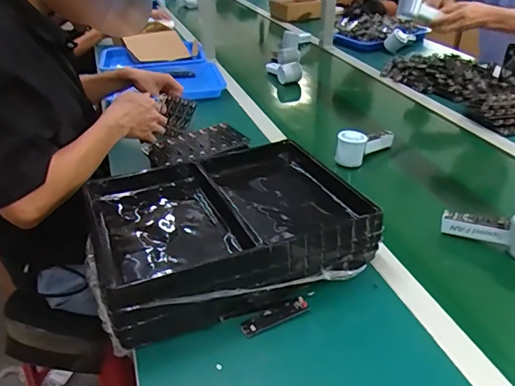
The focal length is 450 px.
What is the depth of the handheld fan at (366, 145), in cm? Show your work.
Opposite edges: (336, 143), (392, 144)
Physical size ≈ 11.7 cm
Apparent size = √((392 − 336)² + (144 − 143)²) = 56 px
Distance from the camera = focal length × physical size / apparent size = 450 × 11.7 / 56 = 94.0 cm
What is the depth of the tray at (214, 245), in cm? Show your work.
Opposite edges: (91, 288), (380, 209)
Physical size ≈ 46.2 cm
Apparent size = √((380 − 91)² + (288 − 209)²) = 300 px
Distance from the camera = focal length × physical size / apparent size = 450 × 46.2 / 300 = 69.3 cm
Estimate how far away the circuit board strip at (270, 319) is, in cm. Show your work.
Opposite edges: (241, 331), (306, 301)
Physical size ≈ 9.2 cm
Apparent size = √((306 − 241)² + (331 − 301)²) = 72 px
Distance from the camera = focal length × physical size / apparent size = 450 × 9.2 / 72 = 57.5 cm
